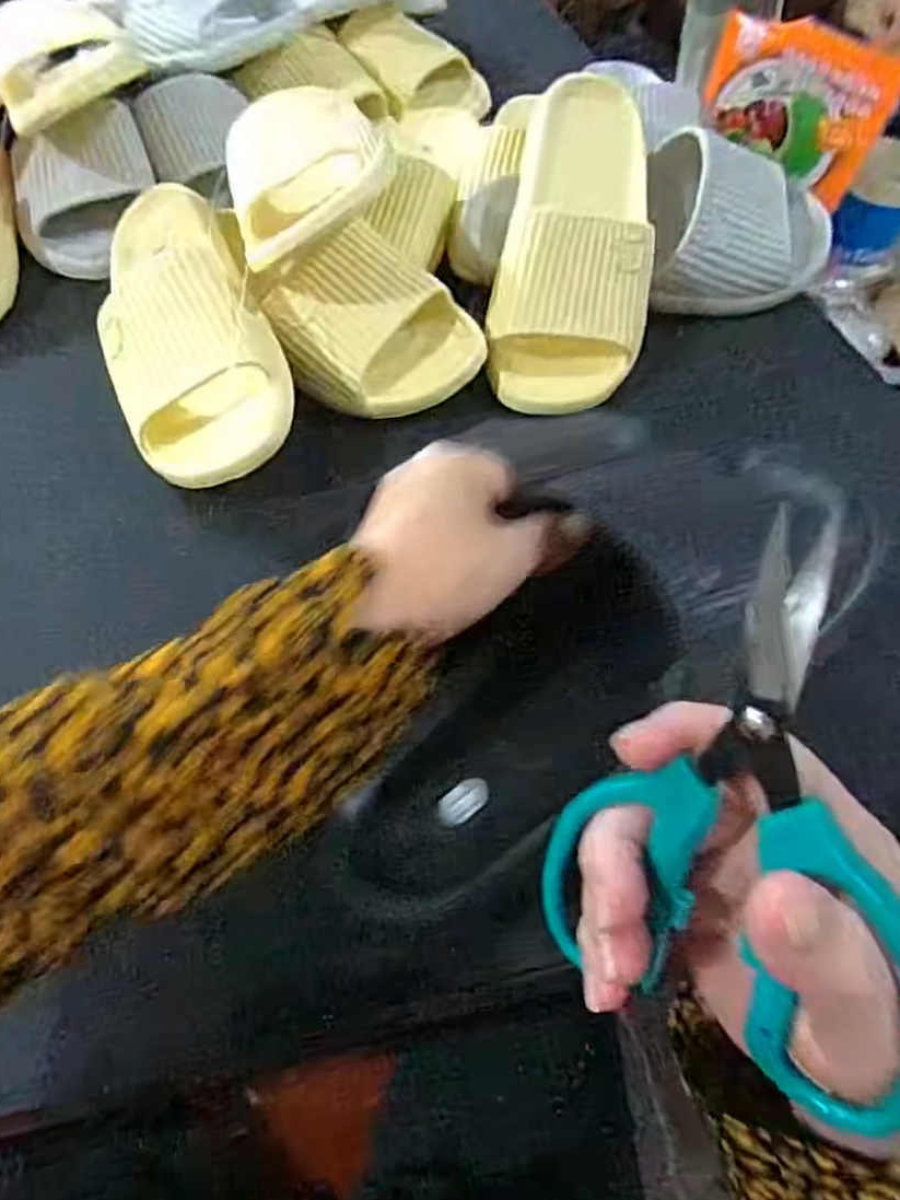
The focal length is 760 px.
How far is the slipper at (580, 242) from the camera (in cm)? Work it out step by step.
Edge pixels: (615, 80), (547, 414)
Real span across the view ~ 22.5 cm
Apparent span = sqrt((615 - 547)**2 + (414 - 80)**2) = 341 px
Depth = focal length * real span / apparent span = 760 * 22.5 / 341 = 50.1 cm
